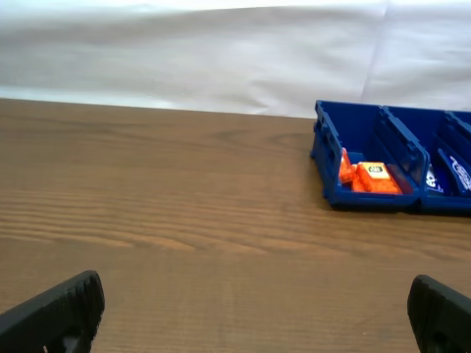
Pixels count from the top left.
<question>right of the claw: the blue packet seen at (466, 189)? (yes/no)</question>
<answer>Yes</answer>
<question>i need the depth for the blue packet seen at (466, 189)</question>
<answer>~37.4 cm</answer>
